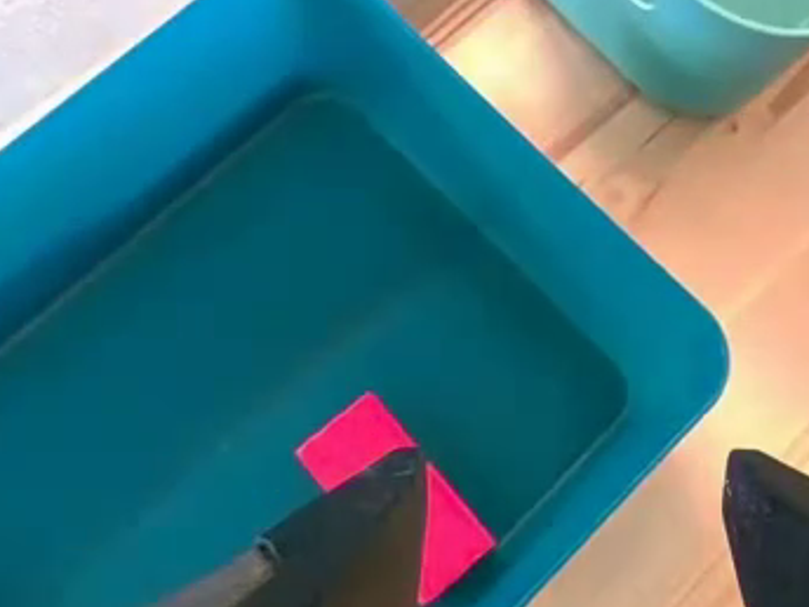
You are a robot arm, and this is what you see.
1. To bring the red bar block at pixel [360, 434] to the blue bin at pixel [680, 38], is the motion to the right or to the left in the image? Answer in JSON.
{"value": "right"}
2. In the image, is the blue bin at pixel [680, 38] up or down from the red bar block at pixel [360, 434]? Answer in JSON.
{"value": "up"}
